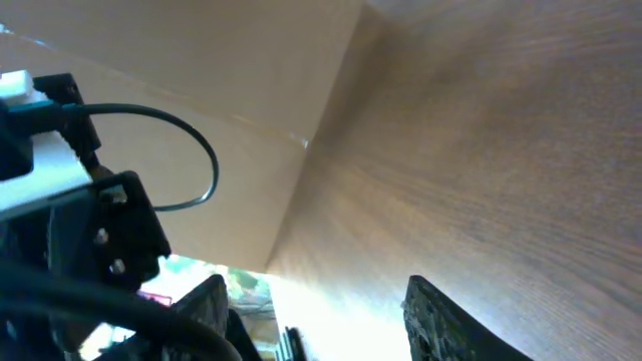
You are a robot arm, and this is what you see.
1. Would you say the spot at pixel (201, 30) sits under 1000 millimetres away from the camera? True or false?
true
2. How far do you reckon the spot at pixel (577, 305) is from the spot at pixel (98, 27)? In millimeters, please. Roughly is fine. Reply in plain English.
About 929 millimetres.
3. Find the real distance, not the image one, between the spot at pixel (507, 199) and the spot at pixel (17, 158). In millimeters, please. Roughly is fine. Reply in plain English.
That's roughly 338 millimetres.
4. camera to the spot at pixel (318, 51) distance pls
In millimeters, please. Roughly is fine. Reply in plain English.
857 millimetres.
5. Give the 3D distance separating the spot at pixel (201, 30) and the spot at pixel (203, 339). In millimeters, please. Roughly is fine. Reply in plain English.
Straight line: 840 millimetres.
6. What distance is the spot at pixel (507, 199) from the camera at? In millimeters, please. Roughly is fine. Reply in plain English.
280 millimetres, roughly.
